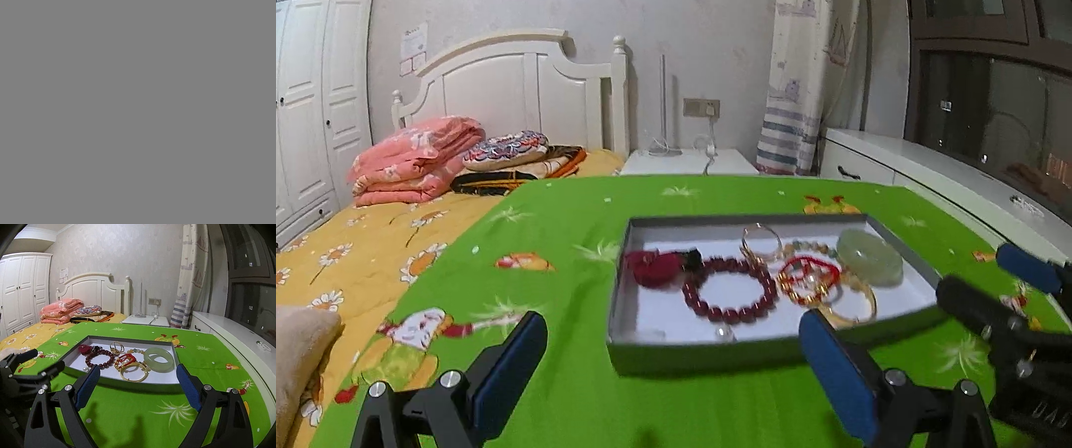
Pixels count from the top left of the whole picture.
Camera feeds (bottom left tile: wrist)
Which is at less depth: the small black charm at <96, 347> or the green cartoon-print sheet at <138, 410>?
green cartoon-print sheet
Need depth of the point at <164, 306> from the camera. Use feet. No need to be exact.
5
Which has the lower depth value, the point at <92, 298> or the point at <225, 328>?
point at <225, 328>
